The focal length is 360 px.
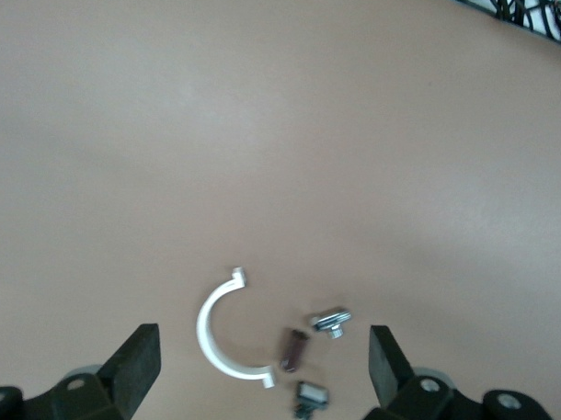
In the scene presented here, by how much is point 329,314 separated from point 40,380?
516 mm

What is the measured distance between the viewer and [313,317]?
1.882 feet

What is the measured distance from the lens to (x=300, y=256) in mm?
565

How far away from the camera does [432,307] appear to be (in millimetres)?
559

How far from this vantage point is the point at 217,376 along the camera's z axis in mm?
600

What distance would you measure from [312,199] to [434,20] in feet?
1.038

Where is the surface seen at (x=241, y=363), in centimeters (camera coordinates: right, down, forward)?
(-6.5, 25.6, 59.4)

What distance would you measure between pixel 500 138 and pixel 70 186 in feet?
2.212

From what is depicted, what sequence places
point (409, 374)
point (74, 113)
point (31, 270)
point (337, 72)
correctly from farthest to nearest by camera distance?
point (31, 270)
point (74, 113)
point (337, 72)
point (409, 374)

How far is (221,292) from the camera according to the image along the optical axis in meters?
0.569

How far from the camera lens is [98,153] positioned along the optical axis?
0.569m

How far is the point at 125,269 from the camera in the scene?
589 mm

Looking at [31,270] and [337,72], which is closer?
[337,72]

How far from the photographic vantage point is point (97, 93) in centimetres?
55.7

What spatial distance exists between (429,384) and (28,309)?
703 mm

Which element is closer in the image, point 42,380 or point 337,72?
point 337,72

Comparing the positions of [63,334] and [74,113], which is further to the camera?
[63,334]

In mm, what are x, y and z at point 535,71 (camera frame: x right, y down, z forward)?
(372, -203, 509)

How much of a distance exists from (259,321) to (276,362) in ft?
0.251

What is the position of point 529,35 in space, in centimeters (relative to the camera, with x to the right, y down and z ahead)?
(35.8, -25.2, 50.3)

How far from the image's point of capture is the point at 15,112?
0.570 m

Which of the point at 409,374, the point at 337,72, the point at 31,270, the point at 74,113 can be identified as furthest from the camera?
the point at 31,270

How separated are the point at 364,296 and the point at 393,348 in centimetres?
45.5
